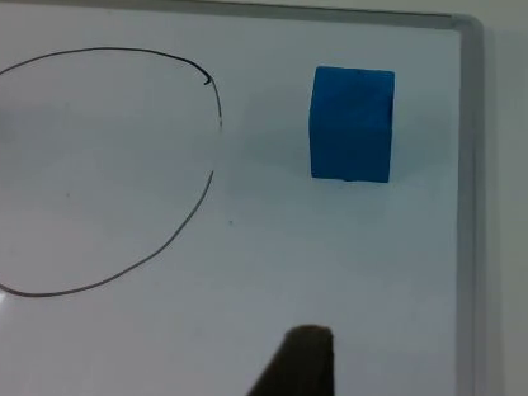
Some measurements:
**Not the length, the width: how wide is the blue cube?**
Around 1.9 inches

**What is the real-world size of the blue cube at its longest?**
Around 2.7 inches

